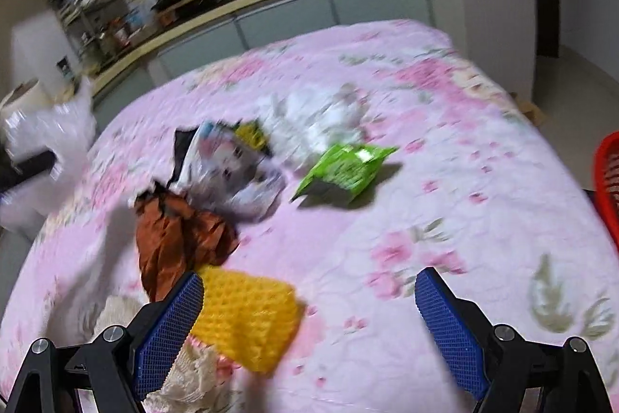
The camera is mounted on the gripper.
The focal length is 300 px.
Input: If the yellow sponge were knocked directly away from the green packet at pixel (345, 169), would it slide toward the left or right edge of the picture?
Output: left
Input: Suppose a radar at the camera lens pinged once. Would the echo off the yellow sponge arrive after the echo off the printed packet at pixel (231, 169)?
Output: no
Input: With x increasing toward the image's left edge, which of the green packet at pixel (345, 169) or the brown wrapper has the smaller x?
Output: the green packet
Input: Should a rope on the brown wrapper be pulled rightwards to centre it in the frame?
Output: yes
